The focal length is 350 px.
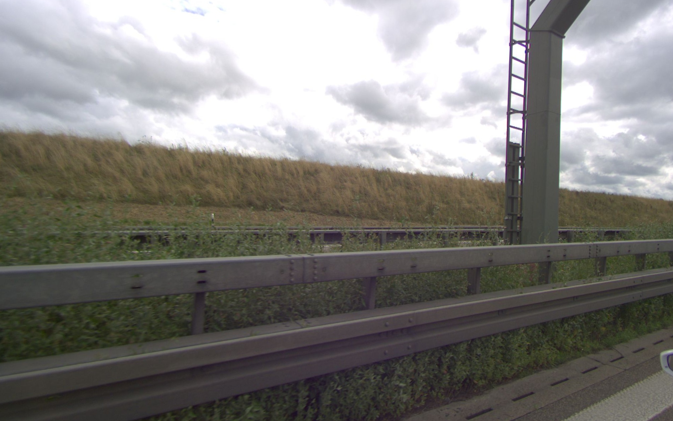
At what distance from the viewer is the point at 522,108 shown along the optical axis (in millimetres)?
5628

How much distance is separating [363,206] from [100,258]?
26.1 meters

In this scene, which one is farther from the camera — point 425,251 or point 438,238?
point 438,238

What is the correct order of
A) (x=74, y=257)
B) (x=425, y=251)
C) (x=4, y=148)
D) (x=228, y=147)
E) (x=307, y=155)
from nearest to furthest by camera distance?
1. (x=74, y=257)
2. (x=425, y=251)
3. (x=4, y=148)
4. (x=228, y=147)
5. (x=307, y=155)

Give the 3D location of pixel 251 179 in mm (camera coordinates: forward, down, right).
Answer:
(25706, -2157, -6237)

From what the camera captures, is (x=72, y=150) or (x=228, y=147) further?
(x=228, y=147)

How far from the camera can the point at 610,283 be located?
167 inches

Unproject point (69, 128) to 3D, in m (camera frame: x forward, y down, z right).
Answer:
(23.45, -5.25, -17.74)

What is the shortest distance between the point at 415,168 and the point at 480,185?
29.2 feet

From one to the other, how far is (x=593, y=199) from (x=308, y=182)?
49.7 meters

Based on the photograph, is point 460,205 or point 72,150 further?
point 460,205

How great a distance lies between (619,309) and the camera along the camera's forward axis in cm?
501

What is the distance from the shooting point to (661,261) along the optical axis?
19.6 ft

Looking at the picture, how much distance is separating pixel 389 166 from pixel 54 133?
27340 millimetres

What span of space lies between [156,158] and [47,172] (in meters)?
5.96

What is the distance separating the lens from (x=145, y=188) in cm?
2116

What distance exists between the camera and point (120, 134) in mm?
24300

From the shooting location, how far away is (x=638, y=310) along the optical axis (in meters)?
5.21

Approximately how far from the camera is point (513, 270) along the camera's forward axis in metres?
4.44

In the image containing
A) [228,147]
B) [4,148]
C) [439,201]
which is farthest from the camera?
[439,201]

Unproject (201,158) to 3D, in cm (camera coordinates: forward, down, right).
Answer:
(2592, -367, -998)

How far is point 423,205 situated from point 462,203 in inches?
237

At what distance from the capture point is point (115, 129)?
79.1ft
